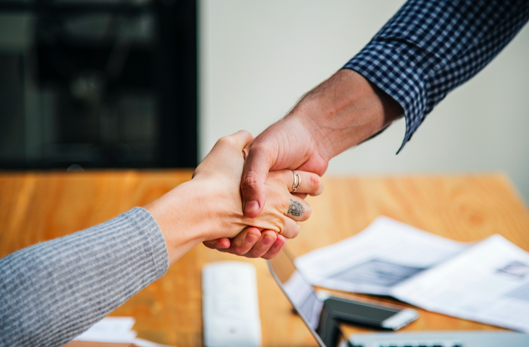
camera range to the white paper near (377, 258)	118.4 cm
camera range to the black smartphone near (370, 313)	103.2 cm
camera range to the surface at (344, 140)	112.2 cm
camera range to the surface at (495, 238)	123.9 cm
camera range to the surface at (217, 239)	103.6 cm
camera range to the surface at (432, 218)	133.0 cm
